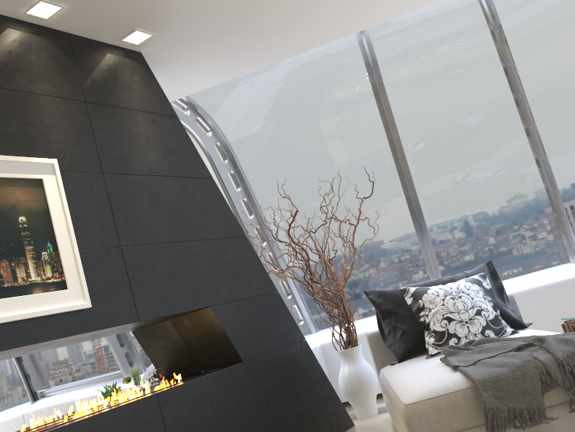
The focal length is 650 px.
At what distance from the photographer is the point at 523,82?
5834mm

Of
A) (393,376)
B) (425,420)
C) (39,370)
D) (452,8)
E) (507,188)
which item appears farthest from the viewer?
(507,188)

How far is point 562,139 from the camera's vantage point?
5.80 meters

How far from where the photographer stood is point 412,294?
4.53 metres

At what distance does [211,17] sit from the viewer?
4.13 m

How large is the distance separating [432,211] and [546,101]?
55.8 inches

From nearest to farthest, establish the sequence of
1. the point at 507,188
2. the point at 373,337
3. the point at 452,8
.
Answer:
1. the point at 373,337
2. the point at 452,8
3. the point at 507,188

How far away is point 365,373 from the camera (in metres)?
5.27

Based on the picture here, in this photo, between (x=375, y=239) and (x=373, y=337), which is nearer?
(x=373, y=337)

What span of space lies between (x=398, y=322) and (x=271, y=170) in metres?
2.35

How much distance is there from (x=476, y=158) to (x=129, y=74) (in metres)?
3.38

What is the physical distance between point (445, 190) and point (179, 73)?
2.78 meters

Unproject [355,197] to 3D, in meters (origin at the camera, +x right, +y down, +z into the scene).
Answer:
(0.67, -0.18, 6.32)

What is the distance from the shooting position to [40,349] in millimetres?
3461

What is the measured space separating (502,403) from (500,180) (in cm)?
348

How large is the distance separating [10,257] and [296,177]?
11.9 feet

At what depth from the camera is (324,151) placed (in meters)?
6.28

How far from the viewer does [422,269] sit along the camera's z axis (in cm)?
636

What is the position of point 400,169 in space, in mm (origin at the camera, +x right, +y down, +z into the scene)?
(1083, -438, 6171)

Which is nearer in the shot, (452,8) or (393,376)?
(393,376)

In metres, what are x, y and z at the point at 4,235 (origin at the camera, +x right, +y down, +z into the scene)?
(-1.34, 0.09, 3.07)

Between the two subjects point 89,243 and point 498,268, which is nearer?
point 89,243

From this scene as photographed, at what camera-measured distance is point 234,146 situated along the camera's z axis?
640 centimetres
